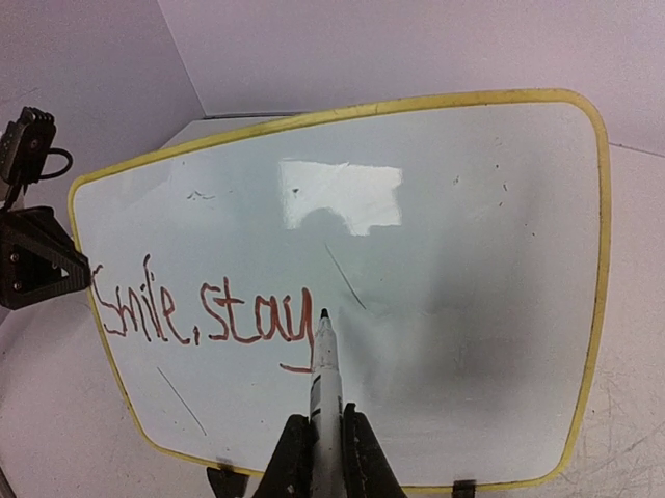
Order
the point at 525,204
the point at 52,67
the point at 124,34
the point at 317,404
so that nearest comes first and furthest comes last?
the point at 317,404, the point at 525,204, the point at 52,67, the point at 124,34

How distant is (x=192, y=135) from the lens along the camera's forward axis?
67.8 centimetres

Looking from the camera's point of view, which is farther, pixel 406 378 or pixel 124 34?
pixel 124 34

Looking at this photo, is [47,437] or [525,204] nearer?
[525,204]

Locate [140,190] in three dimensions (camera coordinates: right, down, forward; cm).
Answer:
(-10.0, -3.3, 17.4)

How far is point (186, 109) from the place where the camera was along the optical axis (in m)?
0.737

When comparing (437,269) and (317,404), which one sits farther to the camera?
(437,269)

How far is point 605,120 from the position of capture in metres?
0.393

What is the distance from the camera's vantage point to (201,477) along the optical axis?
231 mm

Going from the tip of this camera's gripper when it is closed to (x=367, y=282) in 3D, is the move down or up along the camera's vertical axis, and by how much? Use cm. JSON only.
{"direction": "up", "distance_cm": 3.7}

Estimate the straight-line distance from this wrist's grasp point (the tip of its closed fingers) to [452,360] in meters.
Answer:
0.081

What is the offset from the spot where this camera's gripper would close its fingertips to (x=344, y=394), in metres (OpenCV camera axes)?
(0.007, 0.022, 0.078)

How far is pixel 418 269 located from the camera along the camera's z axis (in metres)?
0.147

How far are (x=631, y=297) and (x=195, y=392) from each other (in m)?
0.361

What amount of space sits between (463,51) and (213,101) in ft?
1.790

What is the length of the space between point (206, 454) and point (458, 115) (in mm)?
255

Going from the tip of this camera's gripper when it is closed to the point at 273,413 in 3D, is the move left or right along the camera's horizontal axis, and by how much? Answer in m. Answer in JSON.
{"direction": "left", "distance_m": 0.031}

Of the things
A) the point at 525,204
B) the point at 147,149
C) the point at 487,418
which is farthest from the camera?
the point at 147,149

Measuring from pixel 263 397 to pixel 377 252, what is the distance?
10.6 cm

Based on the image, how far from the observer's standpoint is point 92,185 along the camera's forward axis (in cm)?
18.4

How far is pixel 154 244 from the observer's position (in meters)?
0.181

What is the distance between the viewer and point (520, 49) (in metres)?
0.392

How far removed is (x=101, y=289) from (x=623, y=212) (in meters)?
0.494

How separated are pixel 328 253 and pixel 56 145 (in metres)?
0.617

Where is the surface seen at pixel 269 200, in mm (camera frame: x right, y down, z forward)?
(-25, -22, 157)

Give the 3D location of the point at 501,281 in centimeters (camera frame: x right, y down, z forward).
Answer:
(7.4, 1.3, 13.8)

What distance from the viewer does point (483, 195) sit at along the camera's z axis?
13.2 cm
